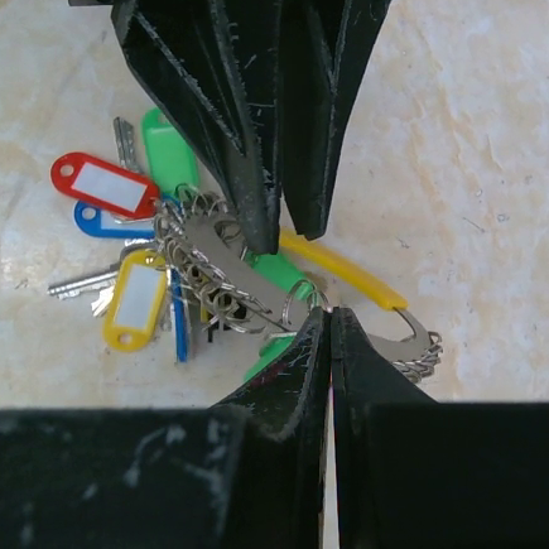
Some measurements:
Which half of the picture would contain the yellow-tagged key near (129, 324), right or left, after a flip that keeps the top and bottom edges where they are?
[a] right [b] left
a
A graduated filter darkens the photo progressively toward its top edge. Which of the yellow-tagged key near (129, 324) or the red key near (85, 177) gets darkened more?
[a] the red key [b] the yellow-tagged key
a
If the image's left-right axis were kept as is, which side of the red key near (85, 177) would the green-tagged key near (172, 158) be on: right or left?
[a] left [b] right
b
Once the picture is rotated 180 degrees, which would have the larger top-origin y pixel value, the yellow-tagged key near (129, 324) or the green-tagged key near (172, 158)?
[a] the green-tagged key [b] the yellow-tagged key
a
